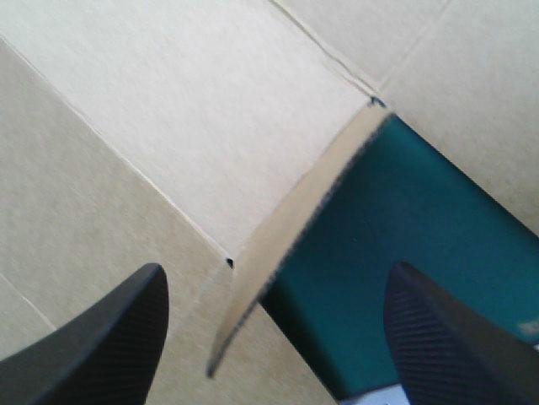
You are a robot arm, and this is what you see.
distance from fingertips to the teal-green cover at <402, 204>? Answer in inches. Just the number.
3.1
